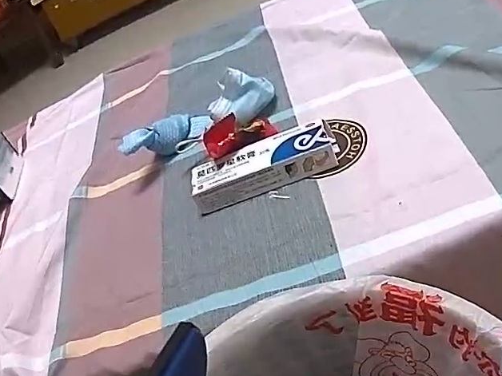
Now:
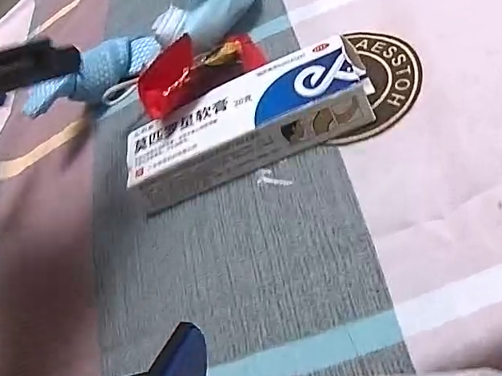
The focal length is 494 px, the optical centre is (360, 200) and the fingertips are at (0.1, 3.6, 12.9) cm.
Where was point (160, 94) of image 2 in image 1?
[215, 145]
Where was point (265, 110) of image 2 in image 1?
[277, 156]
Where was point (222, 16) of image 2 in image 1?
[253, 105]
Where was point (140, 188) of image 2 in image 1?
[199, 196]
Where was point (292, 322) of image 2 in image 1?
[285, 262]
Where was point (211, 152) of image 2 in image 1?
[244, 177]
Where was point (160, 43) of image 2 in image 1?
[212, 119]
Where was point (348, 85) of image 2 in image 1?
[323, 144]
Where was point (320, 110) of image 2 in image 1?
[307, 158]
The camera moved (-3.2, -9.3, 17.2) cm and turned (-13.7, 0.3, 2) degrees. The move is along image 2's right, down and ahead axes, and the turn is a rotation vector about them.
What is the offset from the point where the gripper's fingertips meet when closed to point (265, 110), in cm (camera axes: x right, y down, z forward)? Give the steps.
Same point in image 1: (277, 156)
Lens distortion: small
Without the rotation = (277, 156) rotated by (13.7, -0.3, -2) degrees = (266, 35)
Parallax in y = 35 - 110 = -75 px
Pixels from centre = 35 - 200 = -165 px
Depth = (focal length × move down - pixels from centre × move ahead) / parallax = (494 × (-9.3) - (-165) × 17.2) / (-75) = (-4594.2 - (-2838)) / (-75) = -1756.2 / (-75) = 23.4 cm
Right of the camera ≈ -4.6 cm
Down from the camera ≈ -4.4 cm
From the fingertips = (right, down, depth) - fingertips = (-4.6, -4.4, 23.4) - (0.1, 3.6, 12.9) = (-4.7, -8.0, 10.5) cm
Would the fingertips close on that exact spot? no
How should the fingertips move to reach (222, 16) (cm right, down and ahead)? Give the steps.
Same point in image 1: (253, 105)
Lens distortion: too large to triangulate
Estimated depth ≈ 29.0 cm
Right of the camera ≈ -8.8 cm
Down from the camera ≈ -11.7 cm
From the fingertips = (right, down, depth) - fingertips = (-8.8, -11.7, 29.0) - (0.1, 3.6, 12.9) = (-8.9, -15.3, 16.1) cm
Would the fingertips close on that exact spot? no
